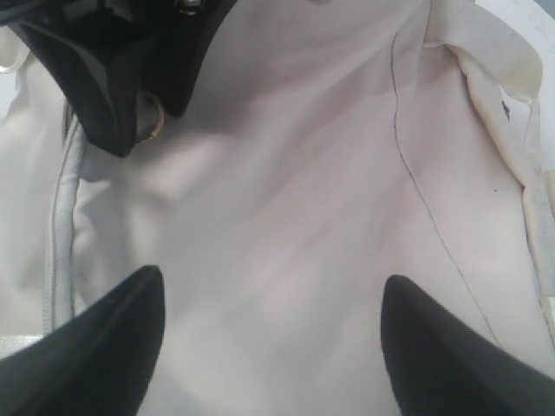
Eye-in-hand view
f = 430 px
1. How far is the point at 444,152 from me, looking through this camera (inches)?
The camera is 12.2 inches from the point at 444,152.
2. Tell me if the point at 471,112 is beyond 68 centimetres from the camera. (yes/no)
no
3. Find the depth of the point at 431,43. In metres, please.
It's 0.358 metres away.
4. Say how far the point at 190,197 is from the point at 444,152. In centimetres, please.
18.5 centimetres
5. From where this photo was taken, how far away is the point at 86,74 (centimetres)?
Approximately 18.2 centimetres.
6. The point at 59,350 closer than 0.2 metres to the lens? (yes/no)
yes
